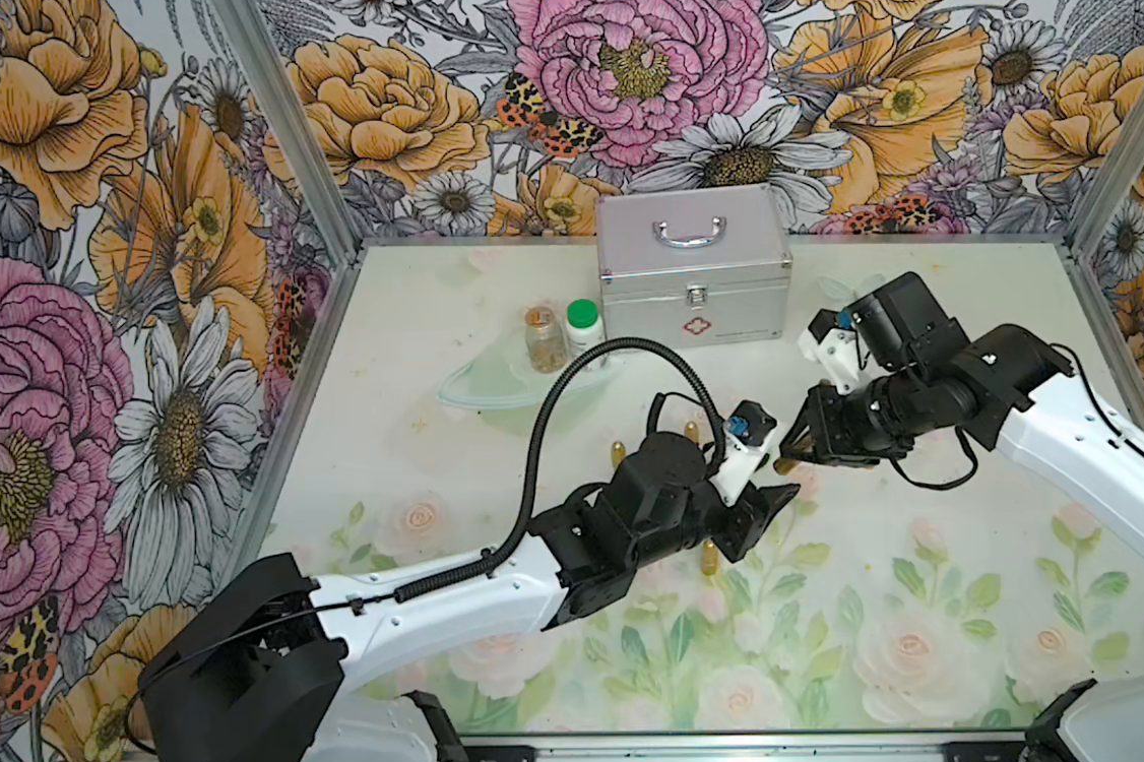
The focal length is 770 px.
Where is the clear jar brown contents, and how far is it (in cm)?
(544, 340), 103.8 cm
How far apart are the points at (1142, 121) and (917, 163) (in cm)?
30.6
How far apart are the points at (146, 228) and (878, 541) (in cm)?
88.2
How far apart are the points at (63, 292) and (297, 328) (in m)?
0.43
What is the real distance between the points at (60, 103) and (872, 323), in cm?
74.9
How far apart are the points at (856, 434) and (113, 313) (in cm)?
72.7
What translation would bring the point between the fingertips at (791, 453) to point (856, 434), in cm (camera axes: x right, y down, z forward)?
4.3, -3.5, -9.7
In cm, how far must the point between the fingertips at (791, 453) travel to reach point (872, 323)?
19.8
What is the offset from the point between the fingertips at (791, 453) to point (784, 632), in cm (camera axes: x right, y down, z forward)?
0.4, 21.4, 8.4
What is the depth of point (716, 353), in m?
1.09
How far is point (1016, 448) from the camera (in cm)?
53.4
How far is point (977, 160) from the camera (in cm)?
116.6
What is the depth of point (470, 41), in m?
1.01
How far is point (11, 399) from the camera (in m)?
0.65
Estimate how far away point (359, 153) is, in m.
1.15
